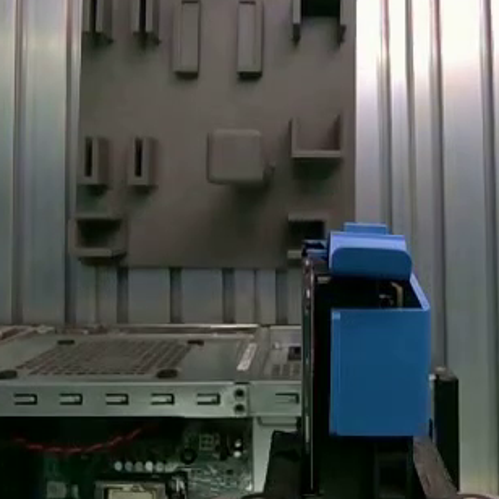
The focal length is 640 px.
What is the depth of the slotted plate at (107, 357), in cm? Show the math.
True size ≈ 8.4 cm
Edge pixels: (33, 358), (182, 358)
Size in pixels = 182 - 33 = 149 px
Depth = focal length * true size / size in pixels = 640 * 8.4 / 149 = 36.1 cm
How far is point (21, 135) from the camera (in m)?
0.483
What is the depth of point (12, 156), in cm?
48.2
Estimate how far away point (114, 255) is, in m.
0.450
